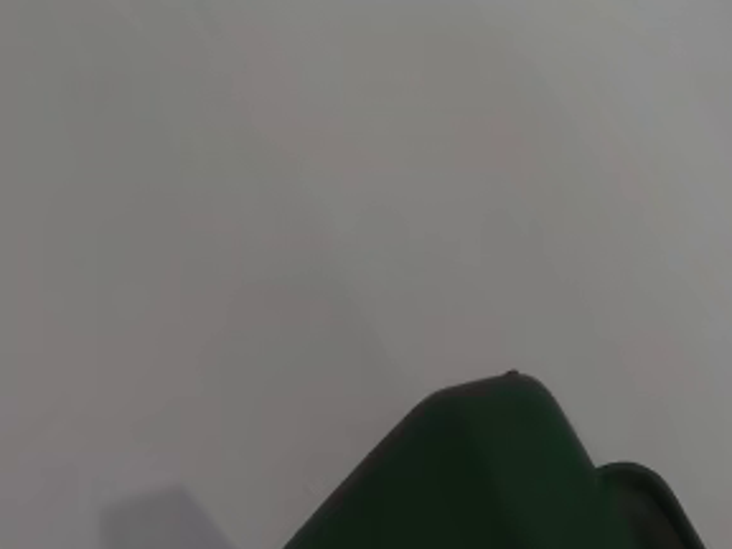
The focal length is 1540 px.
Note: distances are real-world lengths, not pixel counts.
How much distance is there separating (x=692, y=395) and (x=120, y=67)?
13.5 cm

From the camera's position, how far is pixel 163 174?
0.303 meters

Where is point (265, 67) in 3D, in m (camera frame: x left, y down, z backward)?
(0.021, -0.044, -0.329)

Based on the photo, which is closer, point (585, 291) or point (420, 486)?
point (420, 486)

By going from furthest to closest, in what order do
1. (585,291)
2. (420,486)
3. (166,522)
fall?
(585,291), (166,522), (420,486)

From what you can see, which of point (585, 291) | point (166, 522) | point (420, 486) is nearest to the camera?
point (420, 486)

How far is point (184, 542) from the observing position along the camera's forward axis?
26.1 cm

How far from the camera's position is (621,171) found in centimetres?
34.9

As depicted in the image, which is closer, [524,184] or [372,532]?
[372,532]

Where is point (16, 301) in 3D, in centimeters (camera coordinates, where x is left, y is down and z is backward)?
(6.2, 0.5, -27.5)

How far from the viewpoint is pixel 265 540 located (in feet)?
0.875

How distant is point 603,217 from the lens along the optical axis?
340 mm

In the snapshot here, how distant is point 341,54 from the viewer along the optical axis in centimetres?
33.9

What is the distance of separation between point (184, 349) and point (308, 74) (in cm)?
7.9

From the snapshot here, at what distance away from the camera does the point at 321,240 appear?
308 millimetres

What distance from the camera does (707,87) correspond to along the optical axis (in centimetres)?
37.7

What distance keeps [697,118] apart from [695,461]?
9.6cm

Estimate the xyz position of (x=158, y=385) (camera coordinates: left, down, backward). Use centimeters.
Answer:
(3.7, 2.0, -27.6)

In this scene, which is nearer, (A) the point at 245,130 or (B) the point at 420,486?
(B) the point at 420,486

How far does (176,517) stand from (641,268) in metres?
0.123

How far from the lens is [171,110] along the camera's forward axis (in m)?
0.313

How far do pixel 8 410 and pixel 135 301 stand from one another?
33 mm

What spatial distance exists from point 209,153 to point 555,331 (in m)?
0.079
